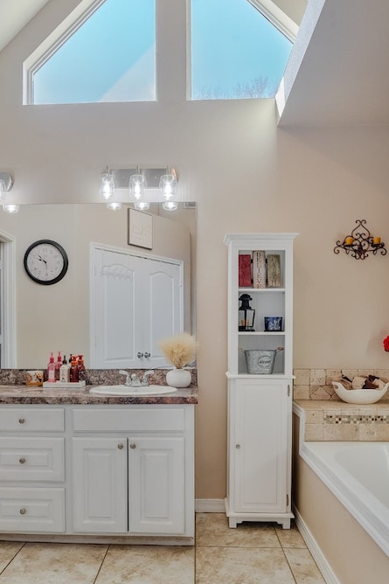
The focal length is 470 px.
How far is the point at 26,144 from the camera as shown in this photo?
321cm

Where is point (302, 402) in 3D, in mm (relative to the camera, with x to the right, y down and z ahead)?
(678, 704, 2978)

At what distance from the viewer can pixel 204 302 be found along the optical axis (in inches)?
124

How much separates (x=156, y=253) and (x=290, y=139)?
3.78 ft

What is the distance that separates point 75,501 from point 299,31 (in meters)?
2.76

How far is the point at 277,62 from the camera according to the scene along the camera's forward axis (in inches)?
131

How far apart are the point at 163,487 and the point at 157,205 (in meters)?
1.76

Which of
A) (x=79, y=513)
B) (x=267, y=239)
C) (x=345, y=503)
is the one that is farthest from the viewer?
(x=267, y=239)

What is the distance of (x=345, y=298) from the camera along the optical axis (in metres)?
3.16

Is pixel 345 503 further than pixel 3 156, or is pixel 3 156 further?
pixel 3 156

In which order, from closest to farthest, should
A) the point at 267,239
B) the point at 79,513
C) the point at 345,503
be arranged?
the point at 345,503 → the point at 79,513 → the point at 267,239

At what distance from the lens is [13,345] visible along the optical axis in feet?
9.97

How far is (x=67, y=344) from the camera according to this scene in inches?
119

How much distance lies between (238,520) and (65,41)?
3.36 m

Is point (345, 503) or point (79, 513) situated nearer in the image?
point (345, 503)

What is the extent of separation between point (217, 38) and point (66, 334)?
2.22 metres

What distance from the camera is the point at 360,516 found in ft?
6.00

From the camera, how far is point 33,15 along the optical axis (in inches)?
128

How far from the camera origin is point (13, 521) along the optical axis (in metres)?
2.46

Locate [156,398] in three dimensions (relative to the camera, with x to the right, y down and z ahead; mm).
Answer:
(-203, 574, 2495)

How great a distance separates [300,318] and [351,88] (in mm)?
1359

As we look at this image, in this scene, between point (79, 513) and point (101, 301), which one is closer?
point (79, 513)

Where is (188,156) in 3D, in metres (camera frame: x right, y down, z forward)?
(-0.05, -0.89, 3.23)
